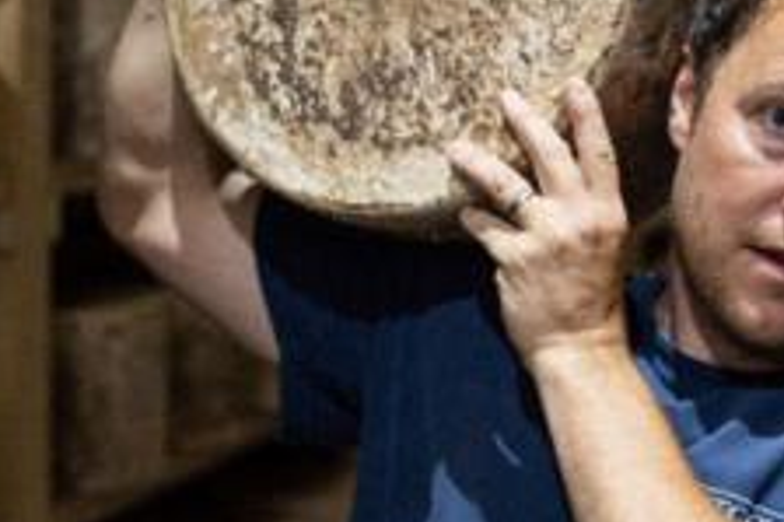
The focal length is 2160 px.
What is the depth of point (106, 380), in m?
3.260
